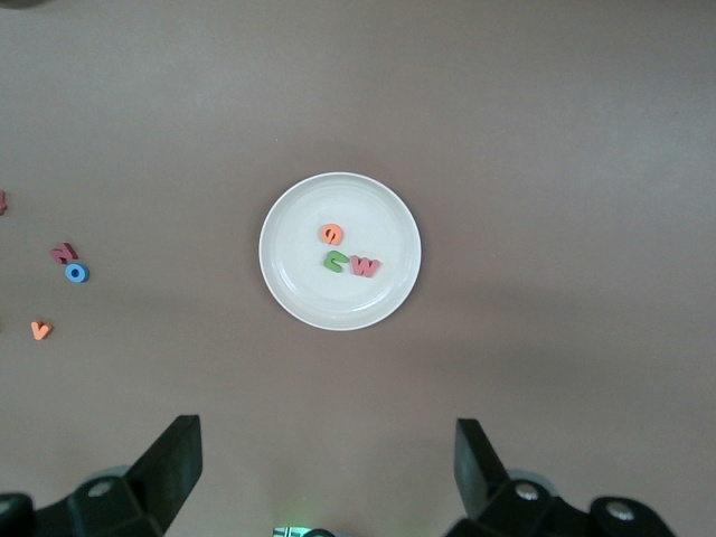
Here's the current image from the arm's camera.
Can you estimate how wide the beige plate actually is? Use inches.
Around 7.9 inches
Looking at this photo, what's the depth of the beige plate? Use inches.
Around 22.1 inches
